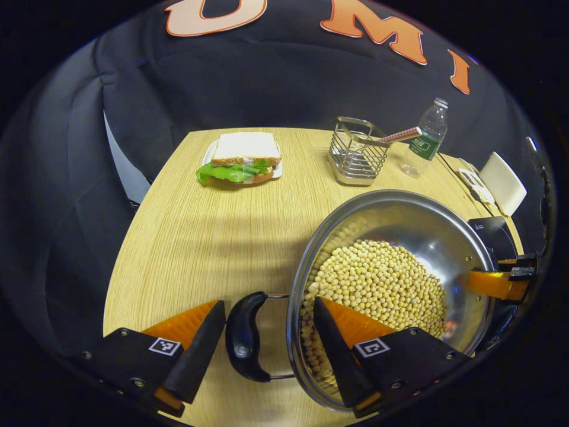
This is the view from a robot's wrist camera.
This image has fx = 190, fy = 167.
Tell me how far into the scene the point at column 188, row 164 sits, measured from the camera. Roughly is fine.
32 cm
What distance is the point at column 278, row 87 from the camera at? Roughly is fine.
42 cm
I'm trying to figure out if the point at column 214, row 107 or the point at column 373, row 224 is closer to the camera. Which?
The point at column 373, row 224
